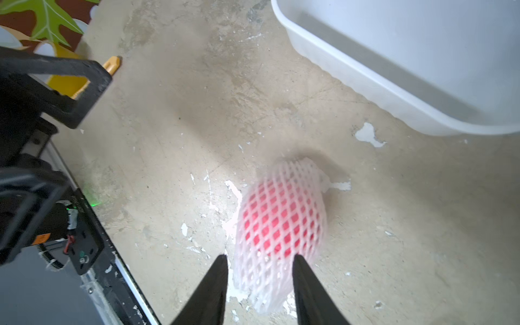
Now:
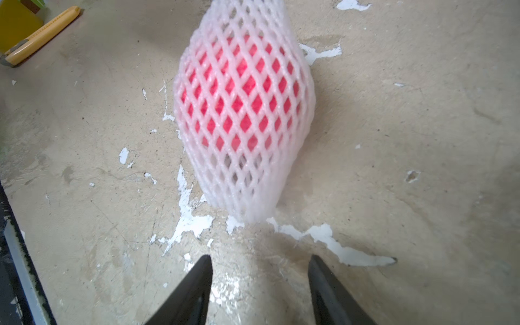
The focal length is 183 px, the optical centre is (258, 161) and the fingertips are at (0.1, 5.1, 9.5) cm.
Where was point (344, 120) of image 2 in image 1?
[341, 251]
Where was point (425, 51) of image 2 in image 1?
[417, 208]
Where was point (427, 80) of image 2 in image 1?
[410, 236]
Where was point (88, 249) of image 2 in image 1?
[172, 289]
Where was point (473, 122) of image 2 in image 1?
[431, 280]
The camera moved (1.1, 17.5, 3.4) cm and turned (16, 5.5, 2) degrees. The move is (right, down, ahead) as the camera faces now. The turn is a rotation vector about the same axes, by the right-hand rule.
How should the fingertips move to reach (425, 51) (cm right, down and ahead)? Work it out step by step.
Same point in image 1: (417, 208)
Lens distortion: small
Corrected for the turn = (417, 208) rotated by (-16, -5.5, -2) degrees = (406, 256)
Disparity in y = 256 - 51 = 205 px
Pixels from centre = 256 - 161 = 95 px
Depth = (focal length × move down - pixels from centre × move ahead) / disparity = (183 × 17.5 - 95 × 3.4) / 205 = (3202.5 - 323) / 205 = 2879.5 / 205 = 14.0 cm
Right of the camera ≈ 12.8 cm
Down from the camera ≈ -7.9 cm
Offset = (right, down, depth) - fingertips = (12.8, -7.9, 14.0) - (0.1, 5.1, 9.5) = (12.7, -13.0, 4.5) cm
Is that point where the fingertips would close? no
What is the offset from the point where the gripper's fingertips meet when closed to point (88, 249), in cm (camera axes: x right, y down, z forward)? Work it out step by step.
Same point in image 1: (172, 289)
Lens distortion: small, but non-square pixels can throw off triangulation
Depth ≈ 16.7 cm
Right of the camera ≈ -15.6 cm
Down from the camera ≈ 7.5 cm
Offset = (right, down, depth) - fingertips = (-15.6, 7.5, 16.7) - (0.1, 5.1, 9.5) = (-15.7, 2.4, 7.2) cm
Is that point where the fingertips would close? no
